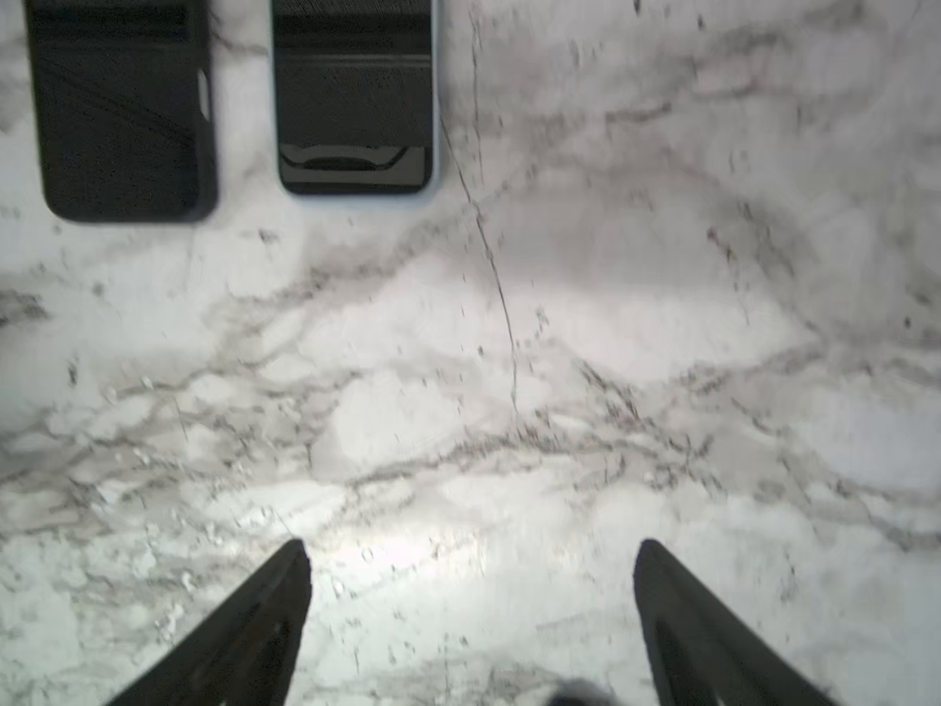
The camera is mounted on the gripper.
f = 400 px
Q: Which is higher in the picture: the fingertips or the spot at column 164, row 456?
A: the spot at column 164, row 456
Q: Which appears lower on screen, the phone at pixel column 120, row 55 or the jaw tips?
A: the jaw tips
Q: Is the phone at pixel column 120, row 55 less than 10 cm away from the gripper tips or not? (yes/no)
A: no
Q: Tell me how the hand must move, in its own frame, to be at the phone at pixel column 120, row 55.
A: left by 15.2 cm / up by 11.4 cm / forward by 14.5 cm
